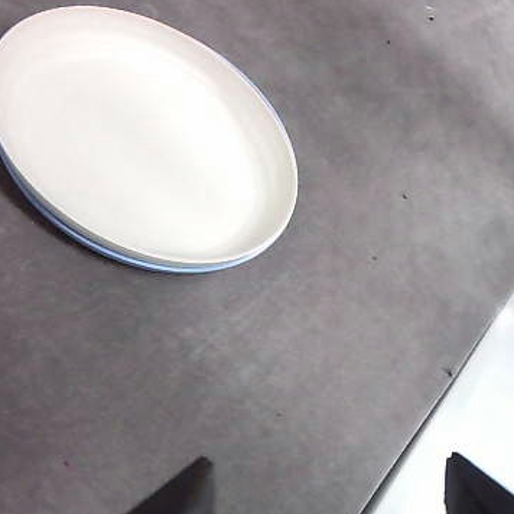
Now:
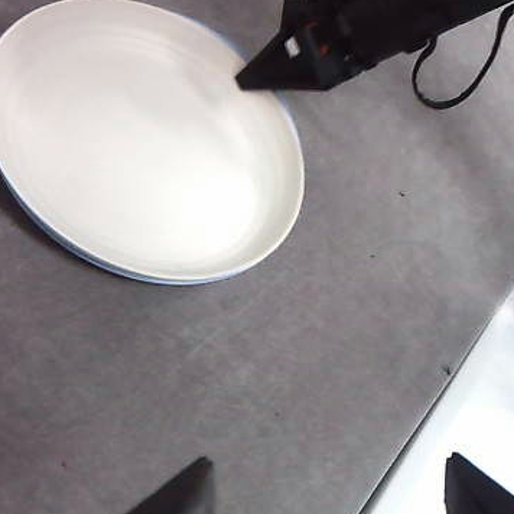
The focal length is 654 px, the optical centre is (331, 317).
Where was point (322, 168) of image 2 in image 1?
[325, 169]
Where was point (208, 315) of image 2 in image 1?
[210, 315]
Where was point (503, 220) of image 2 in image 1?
[505, 222]
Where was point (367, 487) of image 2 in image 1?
[368, 488]
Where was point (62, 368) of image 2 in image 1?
[65, 368]
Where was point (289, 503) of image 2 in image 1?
[290, 503]
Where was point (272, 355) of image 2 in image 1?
[274, 356]
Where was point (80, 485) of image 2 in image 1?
[82, 485]
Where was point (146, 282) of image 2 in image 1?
[149, 282]
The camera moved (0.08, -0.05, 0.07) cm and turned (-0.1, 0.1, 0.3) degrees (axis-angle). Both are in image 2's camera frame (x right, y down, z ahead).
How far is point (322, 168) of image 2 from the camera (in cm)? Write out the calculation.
Match in image 1: (325, 169)
Lens distortion: small
With the camera's turn undone = (325, 169) rotated by (0.1, -0.1, -0.3) degrees = (323, 168)
Parallax in x = 323 − 322 = 1 px, too small to triangulate
Depth ≈ 53.5 cm
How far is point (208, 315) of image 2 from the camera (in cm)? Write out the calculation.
Match in image 1: (210, 315)
Lens distortion: small
With the camera's turn undone = (210, 315) rotated by (0.1, -0.1, -0.3) degrees = (209, 314)
Parallax in x = 209 − 208 = 1 px, too small to triangulate
Depth ≈ 42.3 cm
